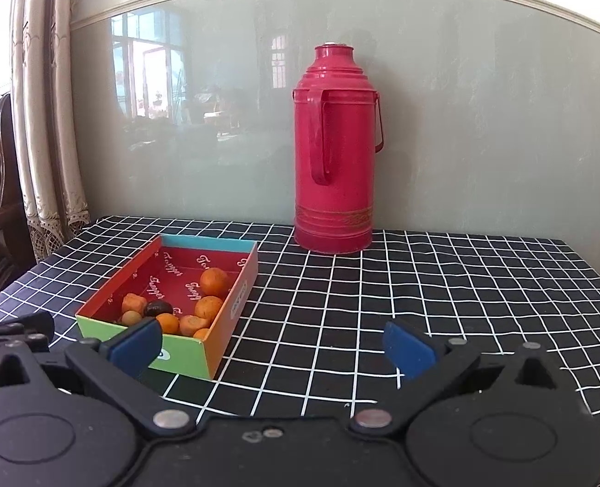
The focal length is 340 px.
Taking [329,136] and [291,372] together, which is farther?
[329,136]

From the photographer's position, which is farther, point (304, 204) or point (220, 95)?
point (220, 95)

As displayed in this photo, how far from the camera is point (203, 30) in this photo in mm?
597

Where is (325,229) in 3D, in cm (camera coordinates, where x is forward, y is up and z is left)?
(57.9, 2.3, -4.2)

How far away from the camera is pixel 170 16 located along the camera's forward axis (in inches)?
23.18

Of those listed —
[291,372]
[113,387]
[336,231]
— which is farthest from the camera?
[336,231]

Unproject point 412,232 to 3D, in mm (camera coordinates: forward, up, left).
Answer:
(675, 22, -230)

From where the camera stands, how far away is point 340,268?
0.541 m

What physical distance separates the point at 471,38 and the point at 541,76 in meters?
0.178

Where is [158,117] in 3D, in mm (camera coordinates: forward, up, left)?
(684, 284, 313)

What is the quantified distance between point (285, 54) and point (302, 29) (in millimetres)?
64

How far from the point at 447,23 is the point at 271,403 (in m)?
0.700

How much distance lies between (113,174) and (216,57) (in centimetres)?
38.5

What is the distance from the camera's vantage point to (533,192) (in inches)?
24.43

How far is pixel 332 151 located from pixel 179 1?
493mm

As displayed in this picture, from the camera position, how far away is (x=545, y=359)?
0.233ft

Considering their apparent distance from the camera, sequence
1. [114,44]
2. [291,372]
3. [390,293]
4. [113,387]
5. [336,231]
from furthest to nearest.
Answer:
[114,44]
[336,231]
[390,293]
[291,372]
[113,387]

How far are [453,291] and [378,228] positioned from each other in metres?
0.262

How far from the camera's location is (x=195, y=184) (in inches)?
28.79

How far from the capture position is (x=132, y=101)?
0.676m

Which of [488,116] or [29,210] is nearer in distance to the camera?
[488,116]

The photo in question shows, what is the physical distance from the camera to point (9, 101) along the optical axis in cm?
60.6

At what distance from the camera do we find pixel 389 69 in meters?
0.584
